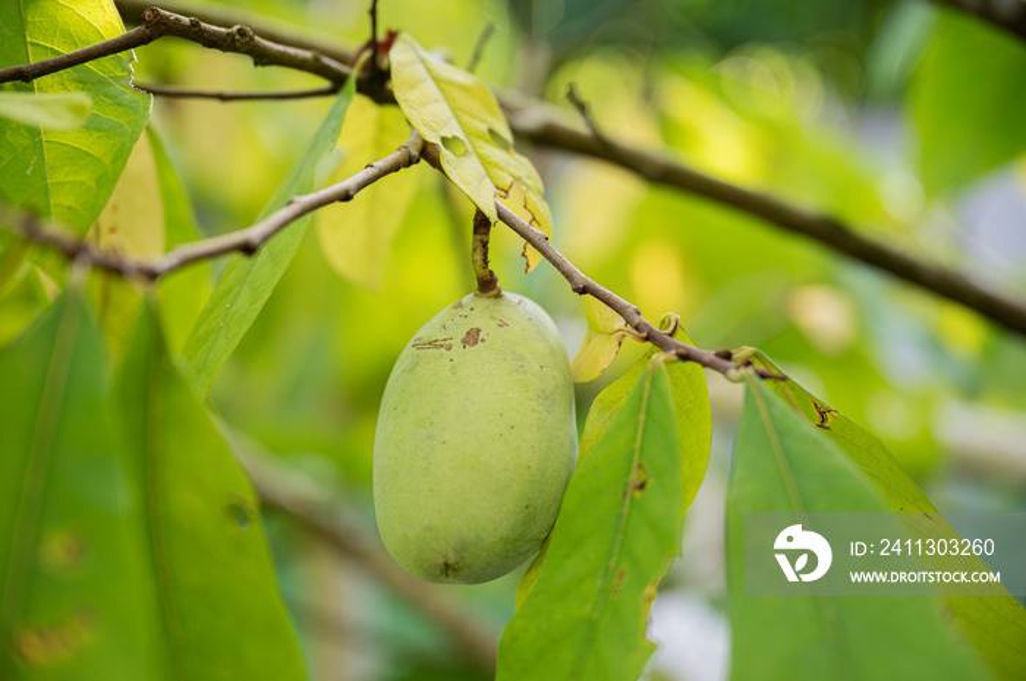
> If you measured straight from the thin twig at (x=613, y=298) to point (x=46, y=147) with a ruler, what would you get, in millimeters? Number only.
193
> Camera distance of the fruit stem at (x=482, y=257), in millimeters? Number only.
368
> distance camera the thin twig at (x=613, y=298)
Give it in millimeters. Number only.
324
